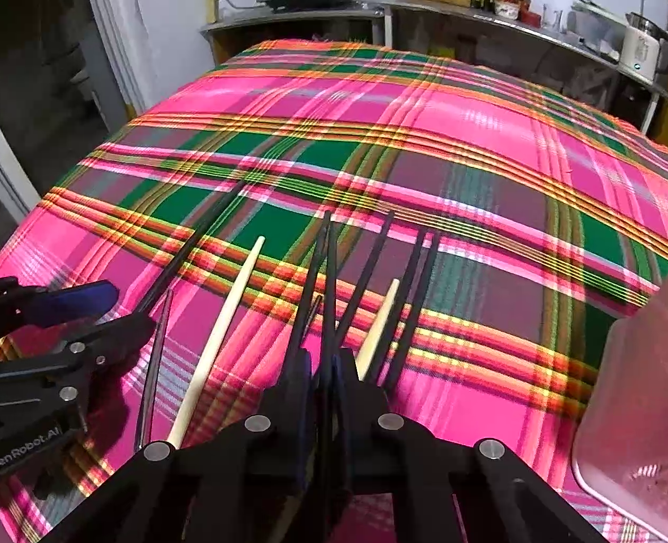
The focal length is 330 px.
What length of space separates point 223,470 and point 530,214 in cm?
20.2

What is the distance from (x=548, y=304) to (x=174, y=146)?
309 millimetres

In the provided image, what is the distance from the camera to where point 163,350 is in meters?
0.138

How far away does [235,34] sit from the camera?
1.083 m

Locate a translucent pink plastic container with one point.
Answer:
[656, 425]

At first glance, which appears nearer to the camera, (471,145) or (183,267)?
(183,267)

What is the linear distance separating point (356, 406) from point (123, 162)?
30.5 centimetres

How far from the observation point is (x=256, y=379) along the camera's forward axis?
5.07 inches

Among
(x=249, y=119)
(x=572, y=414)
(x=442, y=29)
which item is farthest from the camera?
(x=442, y=29)

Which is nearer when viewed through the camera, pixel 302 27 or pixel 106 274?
pixel 106 274

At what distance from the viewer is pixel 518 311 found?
0.455 feet

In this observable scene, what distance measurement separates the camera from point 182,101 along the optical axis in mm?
328

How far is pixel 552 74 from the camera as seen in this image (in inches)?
37.36

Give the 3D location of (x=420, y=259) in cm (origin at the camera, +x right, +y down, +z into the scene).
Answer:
(4.4, -0.6, 16.0)

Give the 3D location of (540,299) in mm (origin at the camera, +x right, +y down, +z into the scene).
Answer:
(105, 14, 142)

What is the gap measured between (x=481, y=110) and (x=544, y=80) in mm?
1236

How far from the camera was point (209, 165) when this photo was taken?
8.98 inches

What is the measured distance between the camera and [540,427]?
0.345ft
